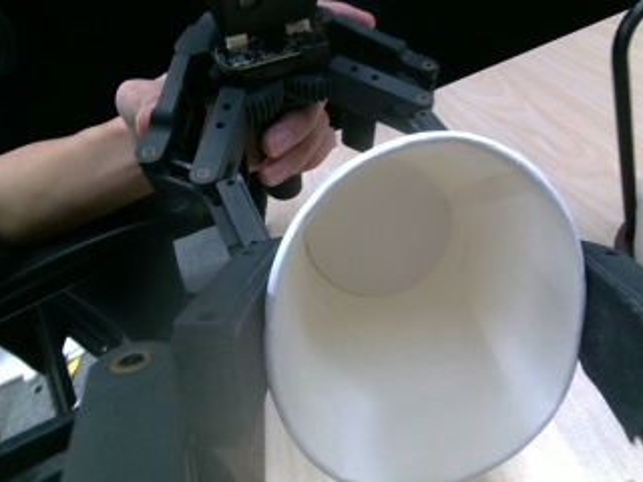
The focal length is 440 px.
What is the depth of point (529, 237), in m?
0.096
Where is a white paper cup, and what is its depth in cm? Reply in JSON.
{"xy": [426, 296], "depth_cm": 14.7}
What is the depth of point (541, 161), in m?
0.323
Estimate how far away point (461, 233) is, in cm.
13.8
